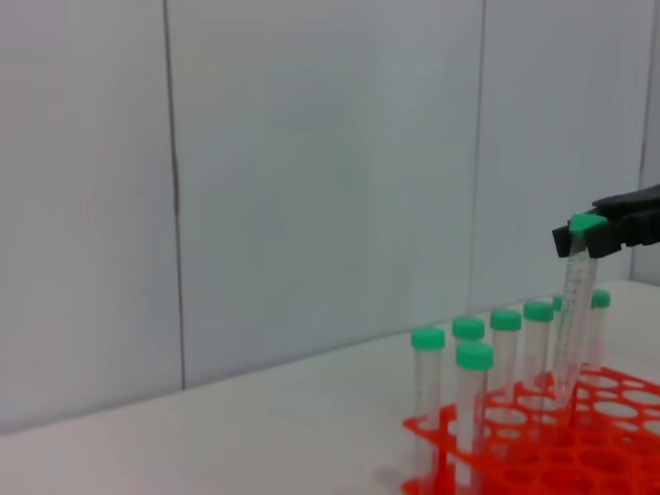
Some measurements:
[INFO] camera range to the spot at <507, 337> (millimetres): 436
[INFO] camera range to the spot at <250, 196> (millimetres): 597
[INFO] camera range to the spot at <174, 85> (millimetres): 537
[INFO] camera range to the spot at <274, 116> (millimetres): 597
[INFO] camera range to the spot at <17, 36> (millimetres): 465
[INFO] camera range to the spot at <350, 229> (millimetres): 674
